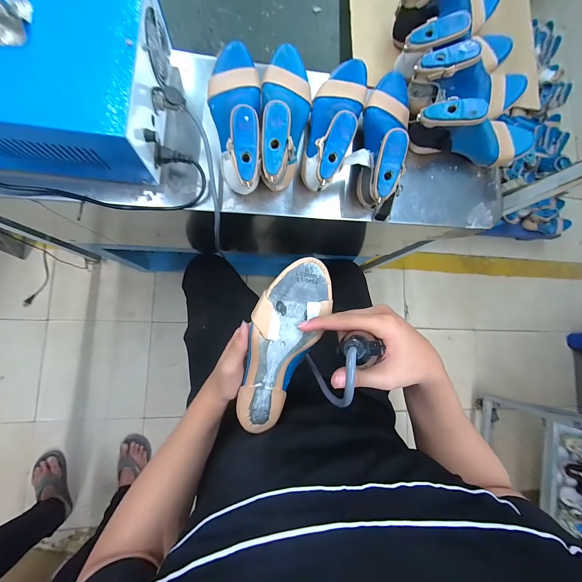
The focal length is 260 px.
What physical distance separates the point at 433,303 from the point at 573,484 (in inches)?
32.00

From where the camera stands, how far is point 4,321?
1089 mm

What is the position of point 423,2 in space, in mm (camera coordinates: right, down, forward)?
(243, -528, 477)

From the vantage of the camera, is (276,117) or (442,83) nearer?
(276,117)

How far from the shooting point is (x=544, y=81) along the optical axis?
52.41 inches

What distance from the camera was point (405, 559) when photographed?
0.17 meters

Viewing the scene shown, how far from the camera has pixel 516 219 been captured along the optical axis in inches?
51.38

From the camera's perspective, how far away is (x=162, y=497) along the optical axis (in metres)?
0.33

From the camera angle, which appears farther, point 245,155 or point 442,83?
point 442,83

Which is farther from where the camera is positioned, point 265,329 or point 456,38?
point 456,38

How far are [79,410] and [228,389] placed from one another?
1163 millimetres

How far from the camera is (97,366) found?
1103 millimetres

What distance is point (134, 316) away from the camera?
114.2cm

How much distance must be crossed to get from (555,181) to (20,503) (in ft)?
6.47

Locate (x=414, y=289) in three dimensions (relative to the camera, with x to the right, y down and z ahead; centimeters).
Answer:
(64.4, -0.5, 136.0)

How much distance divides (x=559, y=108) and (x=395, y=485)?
2253 mm

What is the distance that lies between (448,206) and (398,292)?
0.88 m

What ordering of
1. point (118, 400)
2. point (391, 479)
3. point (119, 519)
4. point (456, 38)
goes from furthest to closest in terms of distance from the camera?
1. point (118, 400)
2. point (456, 38)
3. point (119, 519)
4. point (391, 479)

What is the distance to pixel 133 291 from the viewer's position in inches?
45.25

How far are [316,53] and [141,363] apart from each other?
123.4 centimetres

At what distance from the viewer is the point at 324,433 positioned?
311 millimetres

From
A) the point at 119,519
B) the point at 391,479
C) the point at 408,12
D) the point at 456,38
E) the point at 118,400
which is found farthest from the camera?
the point at 118,400

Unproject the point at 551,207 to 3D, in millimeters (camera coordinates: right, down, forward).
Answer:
(1326, -424, 1323)
